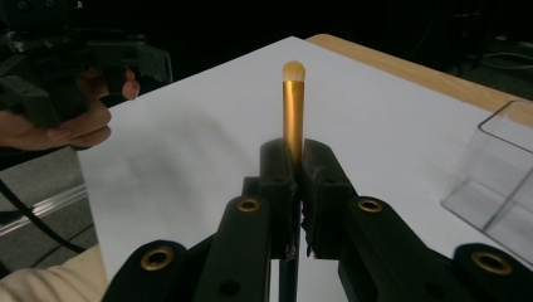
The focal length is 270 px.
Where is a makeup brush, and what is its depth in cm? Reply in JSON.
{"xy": [293, 68], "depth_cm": 8.6}
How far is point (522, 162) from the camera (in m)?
0.20
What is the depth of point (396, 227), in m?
0.06
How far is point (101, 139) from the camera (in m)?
0.27
